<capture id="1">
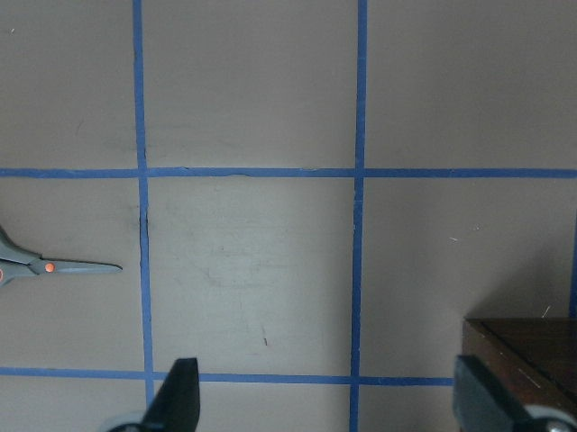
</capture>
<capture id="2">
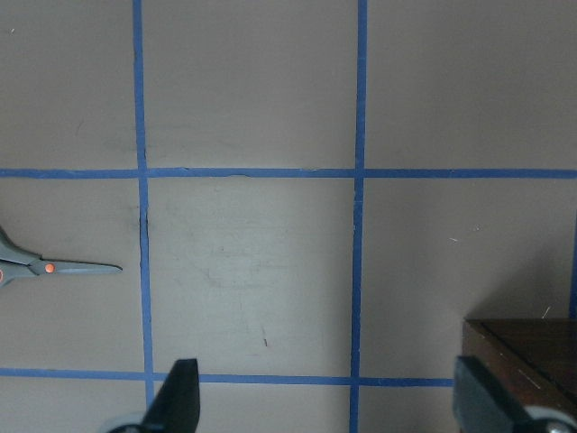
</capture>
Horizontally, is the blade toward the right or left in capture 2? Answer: left
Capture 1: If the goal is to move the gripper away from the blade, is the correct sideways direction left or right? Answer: right
